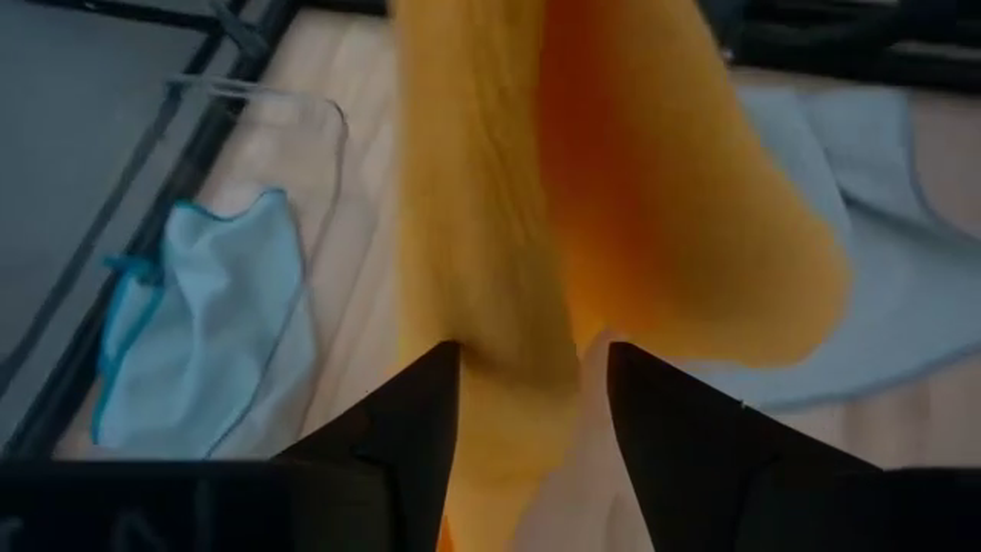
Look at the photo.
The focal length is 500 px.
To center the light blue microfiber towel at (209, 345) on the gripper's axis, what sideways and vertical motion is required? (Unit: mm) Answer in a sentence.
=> To line the gripper up with the light blue microfiber towel at (209, 345) in its own frame, it should move 202 millimetres to the left and 99 millimetres down.
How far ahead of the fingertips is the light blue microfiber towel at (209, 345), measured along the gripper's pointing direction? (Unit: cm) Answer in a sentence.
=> The along-axis distance from the fingertips to the light blue microfiber towel at (209, 345) works out to 20.0 centimetres.
